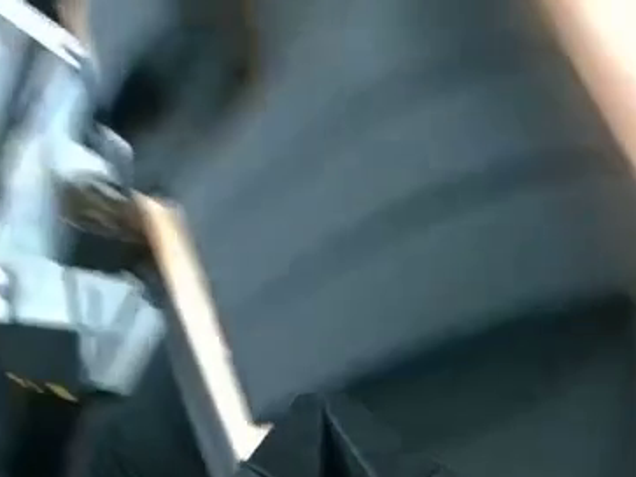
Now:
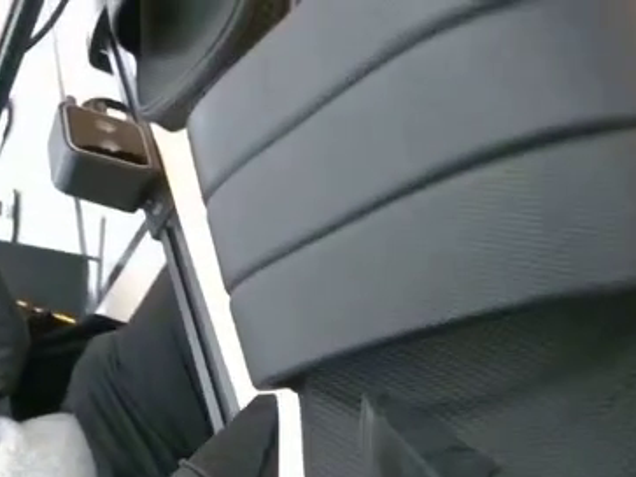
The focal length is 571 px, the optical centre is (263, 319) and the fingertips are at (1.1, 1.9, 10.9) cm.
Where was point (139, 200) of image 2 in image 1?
[133, 269]
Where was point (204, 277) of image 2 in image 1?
[198, 336]
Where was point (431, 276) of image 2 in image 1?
[402, 297]
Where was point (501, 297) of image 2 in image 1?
[464, 311]
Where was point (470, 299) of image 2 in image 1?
[437, 314]
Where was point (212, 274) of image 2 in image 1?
[206, 332]
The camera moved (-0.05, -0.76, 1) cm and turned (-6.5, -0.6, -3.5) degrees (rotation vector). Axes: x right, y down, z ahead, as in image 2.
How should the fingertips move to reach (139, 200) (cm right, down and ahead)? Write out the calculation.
Match in image 1: (133, 269)
Lens distortion: small
Without the rotation = (133, 269) rotated by (6.5, 0.6, 3.5) degrees = (142, 195)
Shift in y = 195 − 200 = -5 px, too small to triangulate
Depth ≈ 30.0 cm
Right of the camera = (x − centre x) × depth ÷ focal length = (139 − 263) × 30.0 ÷ 571 = -6.5 cm
Down from the camera = (y − centre y) × depth ÷ focal length = (200 − 319) × 30.0 ÷ 571 = -6.3 cm
Offset = (right, down, depth) − fingertips = (-6.5, -6.3, 30.0) − (1.1, 1.9, 10.9) = (-7.6, -8.2, 19.1) cm
Between the fingers? no
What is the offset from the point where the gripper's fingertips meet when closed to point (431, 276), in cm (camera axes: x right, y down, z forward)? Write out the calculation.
Match in image 1: (402, 297)
Lens distortion: small
Without the rotation = (402, 297) rotated by (6.5, 0.6, 3.5) degrees = (413, 240)
Shift in y = 240 − 276 = -36 px
Pixels from centre = 240 − 319 = -79 px
Depth = (focal length × move down − pixels from centre × move ahead) ÷ shift = (571 × (-0.76) − (-79) × 1) ÷ (-36) = (-433.96 − (-79)) ÷ (-36) = -354.96 ÷ (-36) = 9.9 cm
Right of the camera = (x − centre x) × depth ÷ focal length = (431 − 263) × 9.9 ÷ 571 = 2.9 cm
Down from the camera = (y − centre y) × depth ÷ focal length = (276 − 319) × 9.9 ÷ 571 = -0.7 cm
Offset = (right, down, depth) − fingertips = (2.9, -0.7, 9.9) − (1.1, 1.9, 10.9) = (1.8, -2.6, -1.0) cm
Between the fingers? no
